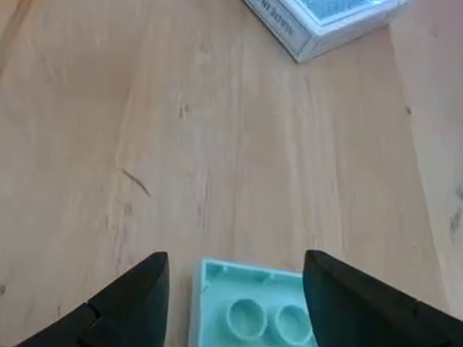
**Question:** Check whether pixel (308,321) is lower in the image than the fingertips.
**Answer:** yes

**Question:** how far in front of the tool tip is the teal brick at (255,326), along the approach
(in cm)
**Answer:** 0.6

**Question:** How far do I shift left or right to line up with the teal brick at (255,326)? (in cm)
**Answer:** right 0.7

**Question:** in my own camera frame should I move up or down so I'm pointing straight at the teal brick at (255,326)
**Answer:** down

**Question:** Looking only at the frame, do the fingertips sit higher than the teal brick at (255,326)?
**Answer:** yes

